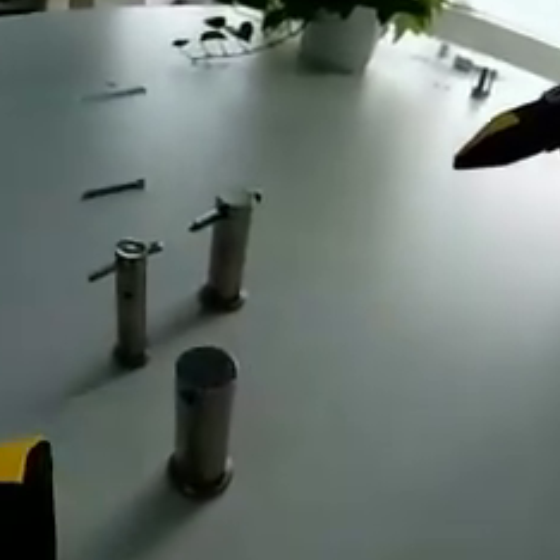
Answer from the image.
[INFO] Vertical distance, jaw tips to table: 79 mm
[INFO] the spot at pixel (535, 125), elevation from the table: 130 mm
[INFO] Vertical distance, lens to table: 184 mm
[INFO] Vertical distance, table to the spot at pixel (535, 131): 126 mm
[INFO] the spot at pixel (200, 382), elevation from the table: 65 mm
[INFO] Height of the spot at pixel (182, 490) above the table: 0 mm
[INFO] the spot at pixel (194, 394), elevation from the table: 62 mm
